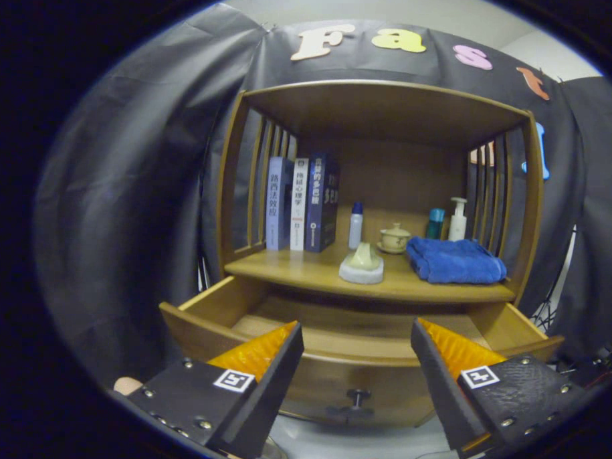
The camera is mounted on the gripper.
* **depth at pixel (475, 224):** 0.435 metres
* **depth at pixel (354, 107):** 0.396 metres
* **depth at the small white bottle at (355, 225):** 0.544 metres
